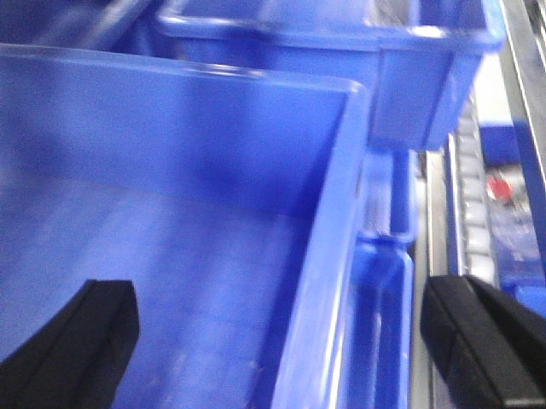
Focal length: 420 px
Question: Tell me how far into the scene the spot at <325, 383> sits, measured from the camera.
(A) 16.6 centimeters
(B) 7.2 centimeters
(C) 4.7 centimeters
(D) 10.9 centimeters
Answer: (A)

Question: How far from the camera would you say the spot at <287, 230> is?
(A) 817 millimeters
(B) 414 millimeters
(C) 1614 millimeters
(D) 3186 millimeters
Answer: (B)

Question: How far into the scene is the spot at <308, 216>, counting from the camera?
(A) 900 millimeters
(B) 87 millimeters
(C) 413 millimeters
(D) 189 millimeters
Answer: (C)

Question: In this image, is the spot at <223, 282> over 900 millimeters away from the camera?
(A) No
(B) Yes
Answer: (A)

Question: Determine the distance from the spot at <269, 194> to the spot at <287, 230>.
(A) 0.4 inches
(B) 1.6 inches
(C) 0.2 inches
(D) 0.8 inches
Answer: (B)

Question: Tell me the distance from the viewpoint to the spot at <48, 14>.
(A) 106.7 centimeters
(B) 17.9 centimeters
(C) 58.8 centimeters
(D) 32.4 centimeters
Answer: (C)

